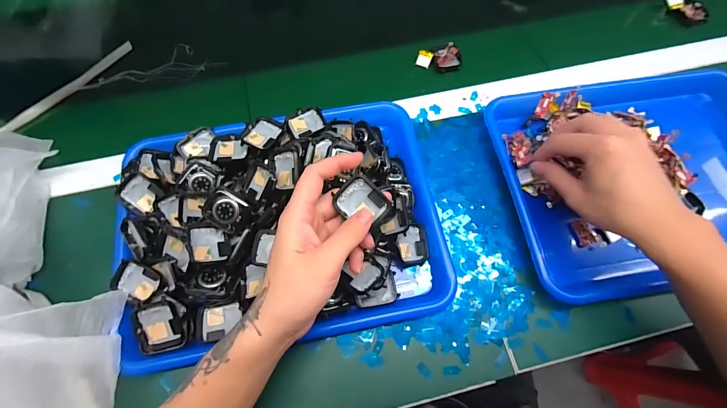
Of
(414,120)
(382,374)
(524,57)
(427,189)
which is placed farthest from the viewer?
(524,57)

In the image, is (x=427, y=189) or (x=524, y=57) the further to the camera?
(x=524, y=57)

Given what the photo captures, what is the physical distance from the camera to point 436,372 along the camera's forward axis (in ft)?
1.063

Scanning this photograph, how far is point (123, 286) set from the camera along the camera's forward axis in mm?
319

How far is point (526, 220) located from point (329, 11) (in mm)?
1009

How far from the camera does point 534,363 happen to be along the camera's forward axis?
327 mm

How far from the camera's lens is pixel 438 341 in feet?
1.094

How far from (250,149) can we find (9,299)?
234mm

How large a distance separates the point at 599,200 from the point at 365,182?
0.200 meters

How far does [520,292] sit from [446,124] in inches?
8.60

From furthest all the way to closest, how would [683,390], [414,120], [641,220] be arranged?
[683,390], [414,120], [641,220]

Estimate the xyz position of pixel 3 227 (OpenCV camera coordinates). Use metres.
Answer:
(-0.350, 0.023, 0.323)

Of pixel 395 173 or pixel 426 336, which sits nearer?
pixel 426 336

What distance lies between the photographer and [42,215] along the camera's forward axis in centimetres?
37.0

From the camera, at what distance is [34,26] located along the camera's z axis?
61.6 cm

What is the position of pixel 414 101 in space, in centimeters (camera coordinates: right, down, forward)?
(6.8, -13.6, 43.8)

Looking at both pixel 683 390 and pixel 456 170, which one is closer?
pixel 456 170

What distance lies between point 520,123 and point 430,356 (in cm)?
29.5

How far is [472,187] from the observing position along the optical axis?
1.303 ft

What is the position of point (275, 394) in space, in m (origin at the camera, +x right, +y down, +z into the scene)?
(-0.082, 0.177, 0.309)

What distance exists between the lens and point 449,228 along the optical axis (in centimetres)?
37.1

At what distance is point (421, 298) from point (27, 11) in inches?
32.78

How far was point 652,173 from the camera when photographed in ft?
0.891
